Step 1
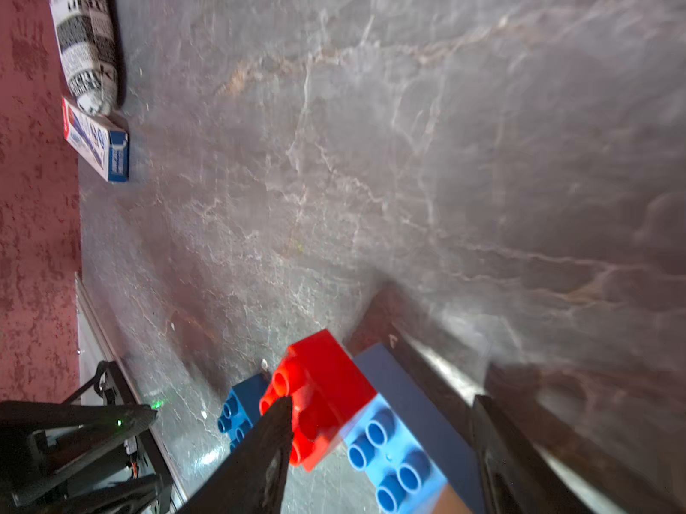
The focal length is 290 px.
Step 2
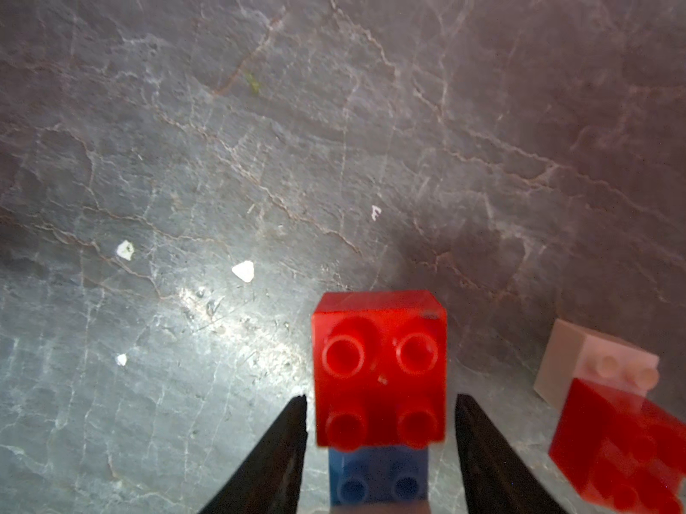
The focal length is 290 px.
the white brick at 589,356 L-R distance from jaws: Right: 81 millimeters.
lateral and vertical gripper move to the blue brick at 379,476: Left: 0 millimeters, down: 9 millimeters.
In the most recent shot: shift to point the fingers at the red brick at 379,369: Left: 0 millimeters, up: 36 millimeters.
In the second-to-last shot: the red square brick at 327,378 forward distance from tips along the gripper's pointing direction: 13 millimeters.
